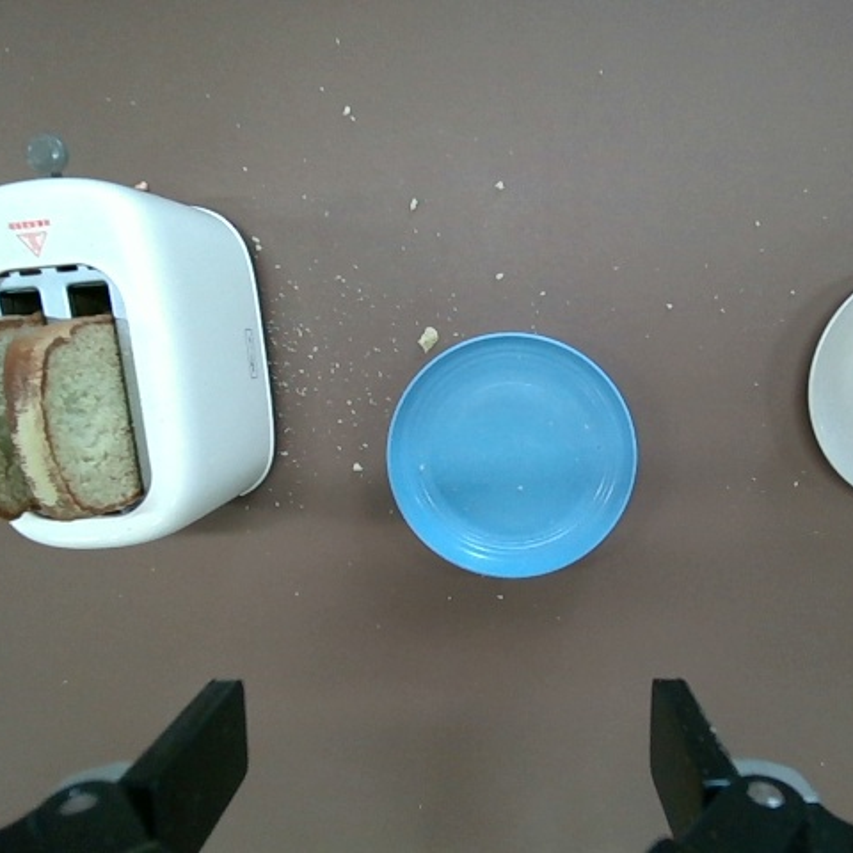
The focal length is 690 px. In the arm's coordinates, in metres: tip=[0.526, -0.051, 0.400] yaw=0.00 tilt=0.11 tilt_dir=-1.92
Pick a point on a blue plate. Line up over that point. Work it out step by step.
Blue plate: pixel (510, 452)
Going straight down, the gripper lands at: (500, 417)
Offset right in the picture ≈ 0.008 m
Offset up in the picture ≈ -0.029 m
Picture right, in the arm's axes = (cos(yaw), sin(yaw)) = (cos(0.00), sin(0.00)) = (1.000, 0.000)
Picture up, in the arm's axes = (-sin(yaw), cos(yaw)) = (0.000, 1.000)
Move = offset right * picture right + offset up * picture up = 0.008 * (1.000, 0.000) + (-0.029) * (0.000, 1.000) = (0.008, -0.029) m
Target = tip + move = (0.526, -0.051) + (0.008, -0.029) = (0.534, -0.080) m
Distance to move = sqrt(0.008^2 + (-0.029)^2) = 0.030 m
Lined up before moving (within 0.02 m)? 0.030 >= 0.02, so no
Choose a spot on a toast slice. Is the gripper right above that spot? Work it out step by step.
Toast slice: pixel (68, 404)
Going straight down, the gripper lands at: (500, 417)
Offset right in the picture ≈ -0.219 m
Offset up in the picture ≈ 0.044 m
Picture right, in the arm's axes = (cos(yaw), sin(yaw)) = (cos(0.00), sin(0.00)) = (1.000, 0.000)
Picture up, in the arm's axes = (-sin(yaw), cos(yaw)) = (0.000, 1.000)
Move = offset right * picture right + offset up * picture up = -0.219 * (1.000, 0.000) + 0.044 * (0.000, 1.000) = (-0.219, 0.044) m
Target = tip + move = (0.526, -0.051) + (-0.219, 0.044) = (0.307, -0.007) m
Distance to move = sqrt((-0.219)^2 + 0.044^2) = 0.223 m
Lined up (within 0.02 m)? 0.223 >= 0.02, so no
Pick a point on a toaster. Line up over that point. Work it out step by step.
Toaster: pixel (59, 247)
Going straight down, the gripper lands at: (500, 417)
Offset right in the picture ≈ -0.246 m
Offset up in the picture ≈ 0.128 m
Picture right, in the arm's axes = (cos(yaw), sin(yaw)) = (cos(0.00), sin(0.00)) = (1.000, 0.000)
Picture up, in the arm's axes = (-sin(yaw), cos(yaw)) = (0.000, 1.000)
Move = offset right * picture right + offset up * picture up = -0.246 * (1.000, 0.000) + 0.128 * (0.000, 1.000) = (-0.246, 0.128) m
Target = tip + move = (0.526, -0.051) + (-0.246, 0.128) = (0.280, 0.077) m
Distance to move = sqrt((-0.246)^2 + 0.128^2) = 0.277 m
Lined up before moving (within 0.02 m)? 0.277 >= 0.02, so no
